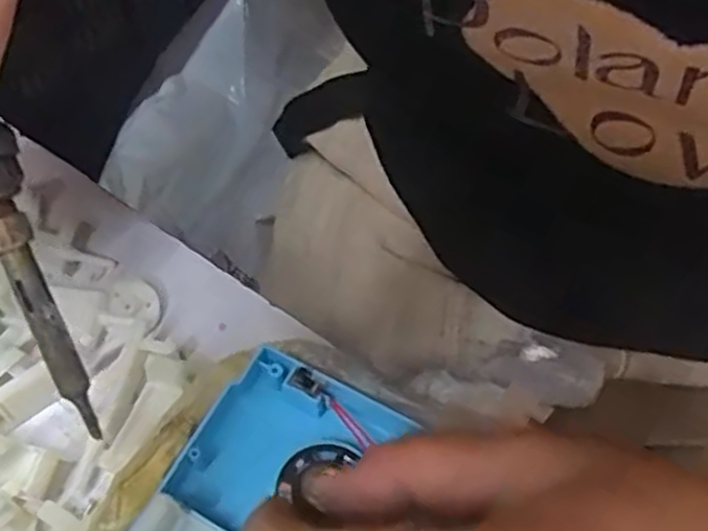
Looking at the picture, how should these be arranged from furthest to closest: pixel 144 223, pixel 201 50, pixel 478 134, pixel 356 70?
pixel 201 50
pixel 478 134
pixel 356 70
pixel 144 223

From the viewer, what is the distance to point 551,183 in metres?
0.455

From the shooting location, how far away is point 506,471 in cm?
17.5

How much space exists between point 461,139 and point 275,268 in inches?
5.14

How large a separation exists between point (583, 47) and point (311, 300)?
9.13 inches

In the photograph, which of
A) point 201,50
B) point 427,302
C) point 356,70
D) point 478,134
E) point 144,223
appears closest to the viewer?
point 144,223

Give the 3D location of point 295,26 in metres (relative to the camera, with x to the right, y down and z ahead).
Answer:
(-0.055, -0.211, 0.682)

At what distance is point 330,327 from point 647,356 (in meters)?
0.141

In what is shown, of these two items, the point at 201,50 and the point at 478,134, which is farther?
the point at 201,50

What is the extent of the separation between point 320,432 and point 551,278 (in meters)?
0.256

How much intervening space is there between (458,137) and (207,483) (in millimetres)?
289

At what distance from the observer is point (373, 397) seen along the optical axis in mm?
237

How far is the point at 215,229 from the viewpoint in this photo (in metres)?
0.749

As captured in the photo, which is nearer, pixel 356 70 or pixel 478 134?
pixel 356 70

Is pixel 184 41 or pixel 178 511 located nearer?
pixel 178 511

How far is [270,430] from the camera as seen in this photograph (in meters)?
0.235

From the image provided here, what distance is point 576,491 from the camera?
0.538 feet

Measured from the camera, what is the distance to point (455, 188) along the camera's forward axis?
0.465 metres

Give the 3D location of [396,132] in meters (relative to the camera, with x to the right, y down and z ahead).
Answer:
(0.022, -0.077, 0.457)

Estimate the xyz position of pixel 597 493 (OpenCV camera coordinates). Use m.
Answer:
(0.047, 0.045, 0.162)

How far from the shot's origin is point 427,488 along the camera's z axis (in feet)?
0.604

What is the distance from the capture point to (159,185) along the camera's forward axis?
0.702 m

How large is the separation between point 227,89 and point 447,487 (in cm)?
64.2
